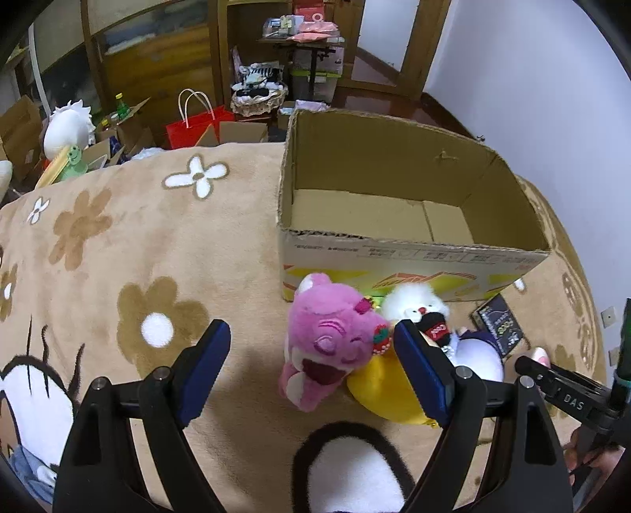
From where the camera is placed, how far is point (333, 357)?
0.342 feet

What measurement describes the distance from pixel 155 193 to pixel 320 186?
222 millimetres

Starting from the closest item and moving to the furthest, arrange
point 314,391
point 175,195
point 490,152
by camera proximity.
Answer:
1. point 314,391
2. point 490,152
3. point 175,195

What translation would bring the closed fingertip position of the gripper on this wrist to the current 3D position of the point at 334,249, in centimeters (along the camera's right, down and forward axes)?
(1.2, -3.9, 0.3)

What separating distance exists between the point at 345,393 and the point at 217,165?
1.045ft

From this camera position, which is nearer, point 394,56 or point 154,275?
point 154,275

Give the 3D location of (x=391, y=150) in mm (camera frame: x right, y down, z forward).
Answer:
(83, -112, 228)

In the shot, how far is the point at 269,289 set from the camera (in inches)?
8.81

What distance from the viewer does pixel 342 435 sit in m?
0.161

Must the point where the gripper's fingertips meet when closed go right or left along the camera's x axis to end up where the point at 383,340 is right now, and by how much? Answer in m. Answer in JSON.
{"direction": "right", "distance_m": 0.036}

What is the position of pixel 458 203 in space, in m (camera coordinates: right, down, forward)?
(0.203, -0.076, 0.288)

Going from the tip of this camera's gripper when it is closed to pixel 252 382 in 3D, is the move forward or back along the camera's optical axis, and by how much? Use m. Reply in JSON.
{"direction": "forward", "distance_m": 0.049}

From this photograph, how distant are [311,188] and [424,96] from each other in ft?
6.821

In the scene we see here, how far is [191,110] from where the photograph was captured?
1004 millimetres

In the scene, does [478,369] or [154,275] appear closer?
[478,369]

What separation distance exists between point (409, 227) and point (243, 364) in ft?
0.749

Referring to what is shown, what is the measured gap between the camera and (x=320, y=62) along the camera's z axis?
3.298 ft

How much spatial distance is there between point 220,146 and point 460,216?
368mm

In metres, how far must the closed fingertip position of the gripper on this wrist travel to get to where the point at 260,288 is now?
0.105

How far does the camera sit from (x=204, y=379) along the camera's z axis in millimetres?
71

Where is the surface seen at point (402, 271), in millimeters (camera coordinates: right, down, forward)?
(62, 9, 159)

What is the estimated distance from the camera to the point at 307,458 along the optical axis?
14.8 centimetres

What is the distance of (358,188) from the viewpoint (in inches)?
10.99

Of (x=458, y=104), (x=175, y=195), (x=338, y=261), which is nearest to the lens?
(x=338, y=261)

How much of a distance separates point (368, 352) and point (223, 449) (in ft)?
0.503

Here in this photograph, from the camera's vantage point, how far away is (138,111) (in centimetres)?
70.9

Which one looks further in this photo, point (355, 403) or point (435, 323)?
point (355, 403)
